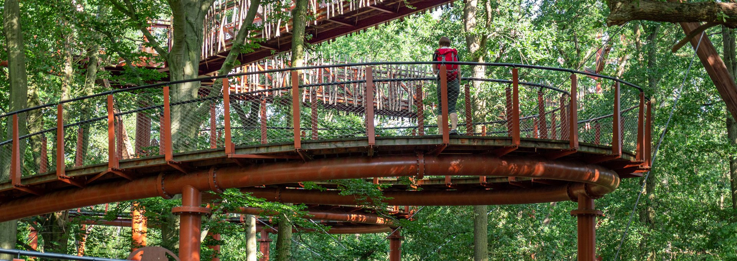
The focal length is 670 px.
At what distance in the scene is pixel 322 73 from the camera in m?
21.8

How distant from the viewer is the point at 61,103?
1122cm

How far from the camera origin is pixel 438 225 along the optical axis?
840 inches

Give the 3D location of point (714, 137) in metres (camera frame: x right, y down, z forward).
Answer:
(13.08, 0.25, 25.23)

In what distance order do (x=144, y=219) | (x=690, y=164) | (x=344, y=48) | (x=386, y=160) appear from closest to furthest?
(x=386, y=160) → (x=144, y=219) → (x=690, y=164) → (x=344, y=48)

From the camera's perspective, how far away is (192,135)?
1323 cm

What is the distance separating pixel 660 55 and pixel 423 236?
914cm

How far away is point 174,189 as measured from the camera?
11406 mm

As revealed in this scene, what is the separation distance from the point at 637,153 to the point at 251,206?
288 inches

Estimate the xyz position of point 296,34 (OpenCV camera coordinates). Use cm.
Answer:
(-163, -219, 1517)

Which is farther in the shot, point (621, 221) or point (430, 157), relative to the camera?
point (621, 221)

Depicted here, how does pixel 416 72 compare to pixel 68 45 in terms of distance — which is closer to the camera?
pixel 68 45

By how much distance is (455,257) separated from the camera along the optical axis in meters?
20.5

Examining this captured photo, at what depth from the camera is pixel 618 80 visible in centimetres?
1109

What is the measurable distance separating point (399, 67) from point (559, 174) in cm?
1569

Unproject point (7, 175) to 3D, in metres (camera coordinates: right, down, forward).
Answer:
(-7.24, 0.91, 13.41)

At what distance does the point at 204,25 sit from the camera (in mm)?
20516

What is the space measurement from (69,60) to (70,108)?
1366mm

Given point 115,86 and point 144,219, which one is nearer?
point 144,219

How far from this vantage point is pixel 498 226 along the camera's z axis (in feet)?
71.3

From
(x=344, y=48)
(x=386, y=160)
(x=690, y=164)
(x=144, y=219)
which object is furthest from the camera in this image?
(x=344, y=48)

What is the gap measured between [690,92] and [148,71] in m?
15.3

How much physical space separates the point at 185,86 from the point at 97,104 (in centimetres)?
583
